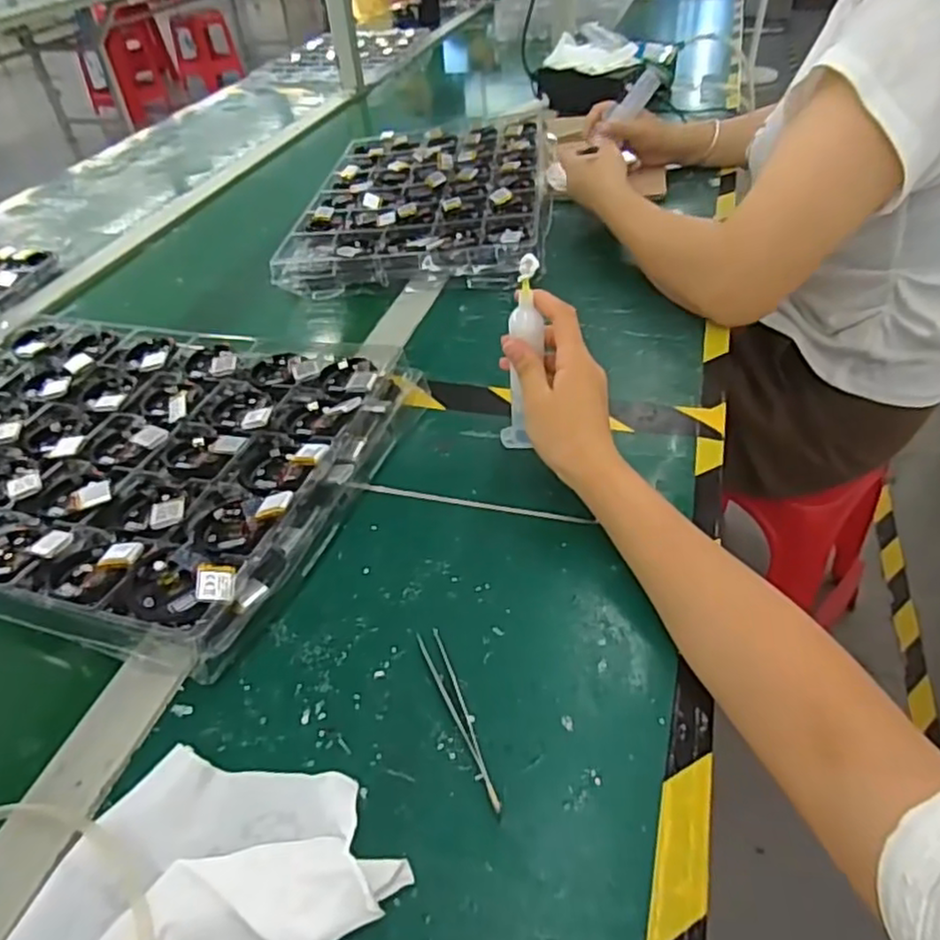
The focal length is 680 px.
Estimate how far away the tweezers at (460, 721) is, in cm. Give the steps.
Edges: (424, 639), (494, 814)
Actual size parallel to the image plane: about 10.4 cm
Apparent size = sqrt((494 - 424)^2 + (814 - 639)^2) = 188 px
Distance = focal length * actual size / apparent size = 680 * 10.4 / 188 = 37.6 cm
